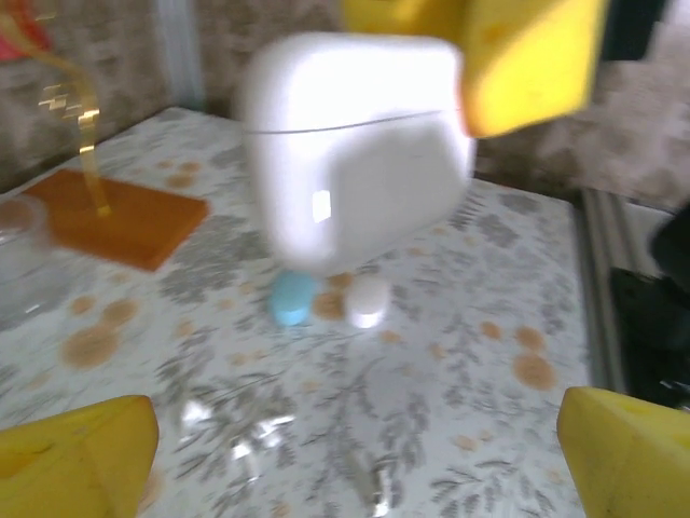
How much further away from here is the teal pebble-shaped case located at (292, 299) than the closed case located at (345, 151)? Tell me briefly. Around 12.8 in, I think.
What's the z-distance of point (662, 430) from the camera? Tell me briefly. That's 2.7 in.
please estimate depth for point (421, 311)
Tell me briefly. Point (421, 311) sits about 17.1 in away.
what is distance of point (30, 75) to the camera
Tell me briefly. Looks like 21.1 in.
distance camera point (49, 363)
Tell me briefly. Looks like 13.8 in.
How far apart, point to point, are the closed case located at (345, 151) and point (638, 424)? Tell me briefly. It's about 2.6 in.
What's the camera depth reading for point (108, 494)? Tell me briefly. That's 2.9 in.
